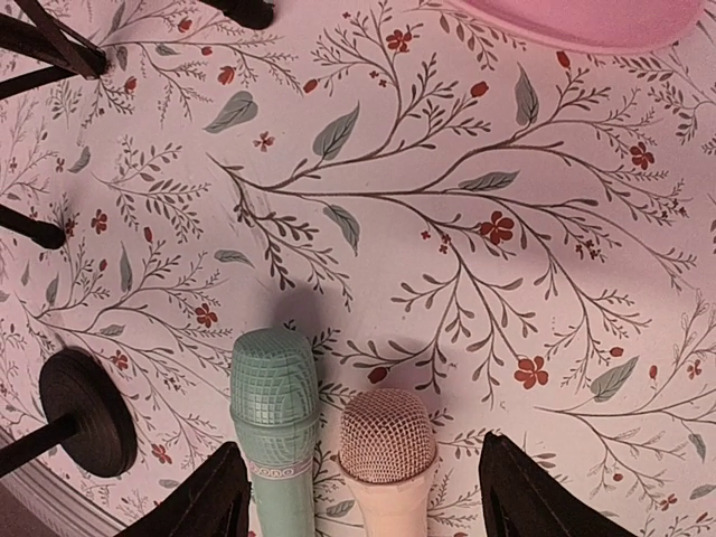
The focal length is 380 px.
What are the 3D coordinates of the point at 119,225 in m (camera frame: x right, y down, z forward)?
(-0.154, -0.026, 0.211)

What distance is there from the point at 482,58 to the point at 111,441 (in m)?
0.337

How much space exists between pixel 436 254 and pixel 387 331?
0.045 m

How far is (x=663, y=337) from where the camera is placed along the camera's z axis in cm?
15.9

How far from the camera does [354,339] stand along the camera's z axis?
190 mm

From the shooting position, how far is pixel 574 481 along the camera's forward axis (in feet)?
0.580

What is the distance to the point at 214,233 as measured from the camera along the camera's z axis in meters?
0.198

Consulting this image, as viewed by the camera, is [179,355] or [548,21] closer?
[548,21]

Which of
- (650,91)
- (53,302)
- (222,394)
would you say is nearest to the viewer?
(650,91)

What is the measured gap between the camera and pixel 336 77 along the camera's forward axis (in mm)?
177

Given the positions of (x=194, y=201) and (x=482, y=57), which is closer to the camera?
(x=482, y=57)

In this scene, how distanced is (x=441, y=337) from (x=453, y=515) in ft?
0.385

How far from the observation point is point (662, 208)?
0.502 feet

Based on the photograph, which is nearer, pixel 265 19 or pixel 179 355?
pixel 265 19

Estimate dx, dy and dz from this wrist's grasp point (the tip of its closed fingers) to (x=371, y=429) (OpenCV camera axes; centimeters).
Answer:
(0.4, 1.7, 5.9)

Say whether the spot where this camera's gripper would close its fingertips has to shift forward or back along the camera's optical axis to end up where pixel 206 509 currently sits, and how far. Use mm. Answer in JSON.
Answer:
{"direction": "back", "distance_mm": 28}

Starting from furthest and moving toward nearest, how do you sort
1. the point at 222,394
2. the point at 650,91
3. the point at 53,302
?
the point at 53,302, the point at 222,394, the point at 650,91

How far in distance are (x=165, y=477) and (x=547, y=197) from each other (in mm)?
310

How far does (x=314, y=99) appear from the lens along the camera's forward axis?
180mm

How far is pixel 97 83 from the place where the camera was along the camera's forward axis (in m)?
0.205

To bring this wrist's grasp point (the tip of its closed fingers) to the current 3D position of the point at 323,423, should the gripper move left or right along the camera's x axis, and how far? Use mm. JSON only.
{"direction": "left", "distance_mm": 21}

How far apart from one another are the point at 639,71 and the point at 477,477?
24.2 cm

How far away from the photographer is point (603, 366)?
0.168 metres

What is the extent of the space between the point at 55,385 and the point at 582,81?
401 millimetres

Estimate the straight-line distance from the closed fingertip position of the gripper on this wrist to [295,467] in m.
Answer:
0.087

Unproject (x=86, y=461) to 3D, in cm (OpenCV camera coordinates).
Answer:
(-22.2, 15.9, 22.6)

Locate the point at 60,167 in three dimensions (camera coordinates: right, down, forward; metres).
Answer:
(-0.223, -0.074, 0.218)
